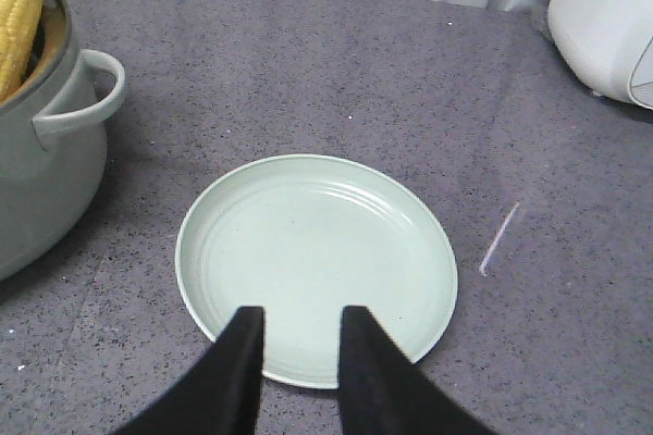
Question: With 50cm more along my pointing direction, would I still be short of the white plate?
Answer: No

